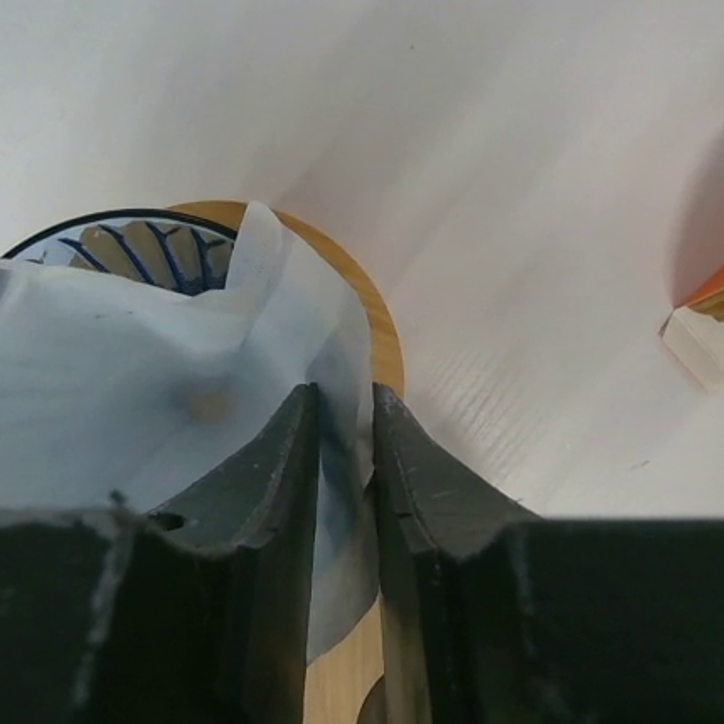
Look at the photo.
### Quick check: fingertips to the paper at (73, 396), along the approach axis, how far? Use millimetres. Just the number.
12

### If the gripper were to line up with the paper at (73, 396), would it shift left or right?
left

